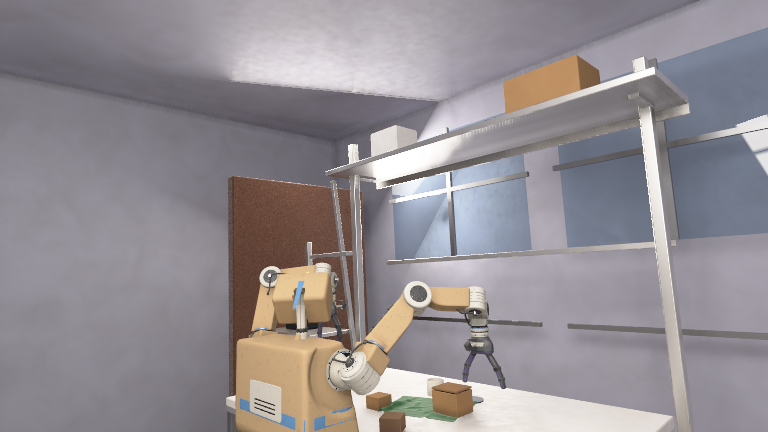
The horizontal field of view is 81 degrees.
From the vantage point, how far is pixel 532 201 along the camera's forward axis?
137.14 inches

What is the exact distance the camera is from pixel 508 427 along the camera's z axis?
1.820 m

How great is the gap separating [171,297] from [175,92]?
68.08 inches

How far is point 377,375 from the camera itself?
127.4cm

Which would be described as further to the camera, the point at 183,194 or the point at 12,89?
the point at 183,194

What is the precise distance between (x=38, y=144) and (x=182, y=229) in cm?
120.6

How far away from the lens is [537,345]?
11.134 feet

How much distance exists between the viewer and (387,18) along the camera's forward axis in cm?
279.2

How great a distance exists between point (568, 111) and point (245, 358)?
179.6cm

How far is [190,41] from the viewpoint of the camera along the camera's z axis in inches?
116.17

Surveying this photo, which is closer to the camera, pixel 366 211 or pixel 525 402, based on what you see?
pixel 525 402

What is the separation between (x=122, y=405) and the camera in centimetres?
352.2

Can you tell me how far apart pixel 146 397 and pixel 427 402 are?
262.6 cm

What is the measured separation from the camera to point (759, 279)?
248.5 cm

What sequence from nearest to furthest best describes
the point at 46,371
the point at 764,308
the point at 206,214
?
1. the point at 764,308
2. the point at 46,371
3. the point at 206,214

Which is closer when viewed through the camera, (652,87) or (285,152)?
(652,87)

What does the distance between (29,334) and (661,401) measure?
4251mm

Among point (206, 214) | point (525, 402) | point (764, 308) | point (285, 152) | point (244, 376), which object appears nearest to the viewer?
point (244, 376)

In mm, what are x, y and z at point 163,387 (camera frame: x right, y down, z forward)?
(-1828, 1422, 3740)

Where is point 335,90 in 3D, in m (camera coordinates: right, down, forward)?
(-0.414, -1.070, 3.847)

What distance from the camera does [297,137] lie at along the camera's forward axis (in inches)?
195.92

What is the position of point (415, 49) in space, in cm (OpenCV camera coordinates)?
(22.3, -118.1, 320.0)

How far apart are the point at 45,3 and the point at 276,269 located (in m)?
2.109
